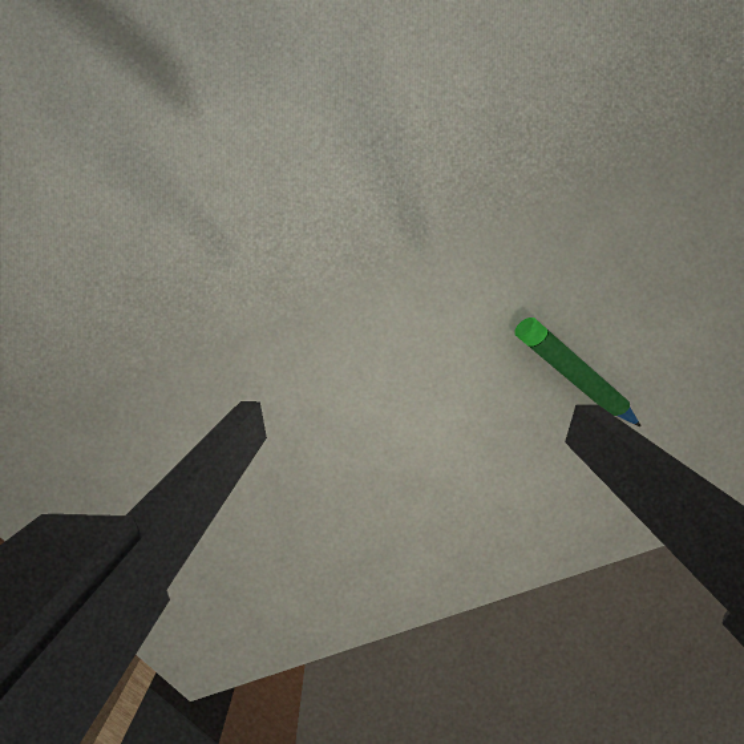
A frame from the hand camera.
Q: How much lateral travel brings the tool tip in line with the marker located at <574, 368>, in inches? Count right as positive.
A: 5.0
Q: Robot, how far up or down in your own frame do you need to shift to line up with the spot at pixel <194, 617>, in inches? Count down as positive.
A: 11.2
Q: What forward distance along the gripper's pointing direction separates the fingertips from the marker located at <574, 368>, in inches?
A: 4.3
